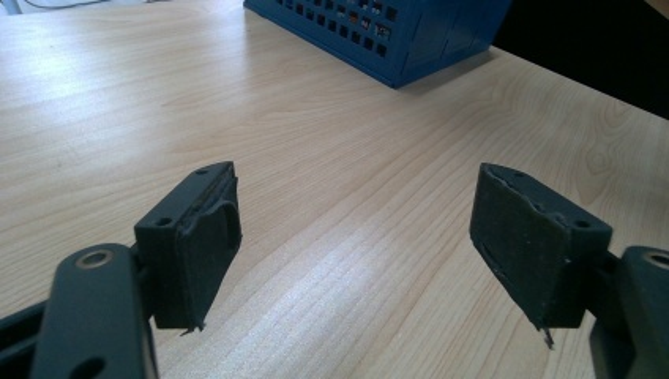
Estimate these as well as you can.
Depth comparison of pixel column 407, row 90 and pixel column 125, row 195: the farther is pixel column 407, row 90.
Depth comparison of pixel column 535, row 117 and pixel column 100, row 210: the farther is pixel column 535, row 117.
Depth comparison of pixel column 205, row 19 and pixel column 284, row 215: the farther is pixel column 205, row 19.
Seen from the camera, pixel column 436, row 65 lies at a depth of 15.7 inches.
The straight-line distance between pixel column 436, row 65 and pixel column 205, row 19 is 10.9 inches.
